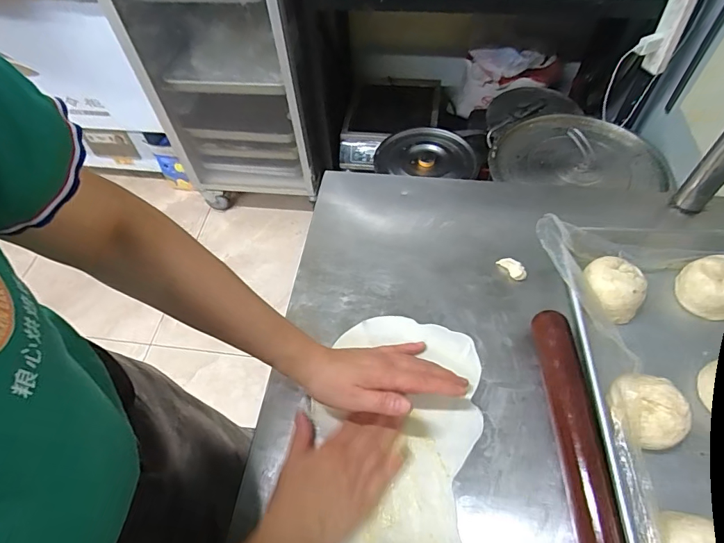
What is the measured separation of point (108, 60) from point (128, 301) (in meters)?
0.752

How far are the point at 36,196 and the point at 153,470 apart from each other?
23.0 centimetres

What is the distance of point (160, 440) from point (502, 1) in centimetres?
122.2

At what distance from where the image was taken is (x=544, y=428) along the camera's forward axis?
0.444 m

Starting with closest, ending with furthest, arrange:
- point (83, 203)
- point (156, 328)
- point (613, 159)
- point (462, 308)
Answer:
point (83, 203) → point (462, 308) → point (613, 159) → point (156, 328)

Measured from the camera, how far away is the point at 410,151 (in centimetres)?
133.2

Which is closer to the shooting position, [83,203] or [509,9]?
[83,203]

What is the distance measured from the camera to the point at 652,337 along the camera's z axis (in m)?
0.495

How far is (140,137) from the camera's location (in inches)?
64.10

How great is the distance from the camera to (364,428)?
0.430m

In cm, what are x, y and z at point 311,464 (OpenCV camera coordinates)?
(-4.7, 17.9, 39.9)

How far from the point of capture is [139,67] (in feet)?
4.337

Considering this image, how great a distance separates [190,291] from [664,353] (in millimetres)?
503

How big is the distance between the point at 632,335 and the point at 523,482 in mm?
219

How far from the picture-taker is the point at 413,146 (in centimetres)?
134.0

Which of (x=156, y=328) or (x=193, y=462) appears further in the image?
(x=156, y=328)

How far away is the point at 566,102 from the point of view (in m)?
1.536

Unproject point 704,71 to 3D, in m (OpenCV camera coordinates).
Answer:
(0.841, -0.490, 1.056)

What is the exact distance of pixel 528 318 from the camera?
0.505 metres

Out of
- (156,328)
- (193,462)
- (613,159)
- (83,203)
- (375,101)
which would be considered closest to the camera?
(83,203)

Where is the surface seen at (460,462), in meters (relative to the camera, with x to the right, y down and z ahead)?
(0.098, 0.190, 0.428)

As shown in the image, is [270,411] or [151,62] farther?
[151,62]

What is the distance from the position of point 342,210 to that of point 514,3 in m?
0.821
